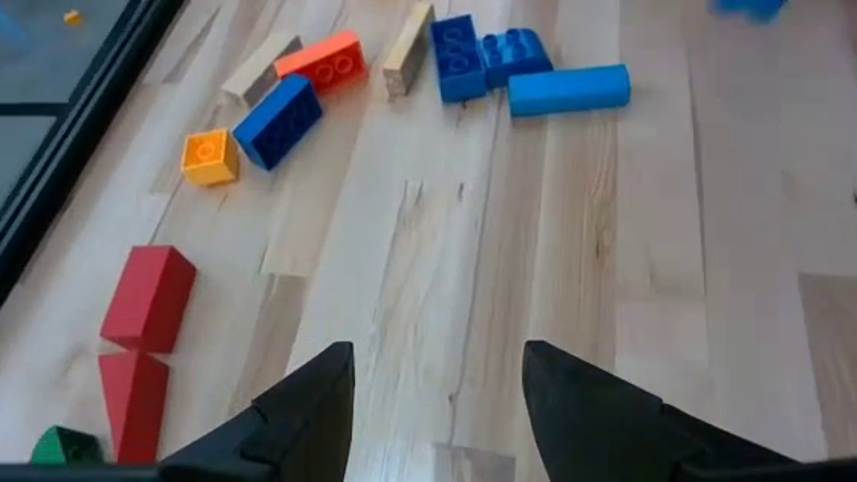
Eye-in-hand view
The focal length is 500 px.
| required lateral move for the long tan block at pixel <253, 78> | left |
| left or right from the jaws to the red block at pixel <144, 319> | left |
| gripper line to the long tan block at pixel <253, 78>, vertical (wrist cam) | up by 7 cm |
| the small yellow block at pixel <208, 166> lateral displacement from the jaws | left by 14 cm |
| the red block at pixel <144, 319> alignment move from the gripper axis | left by 15 cm / down by 6 cm |
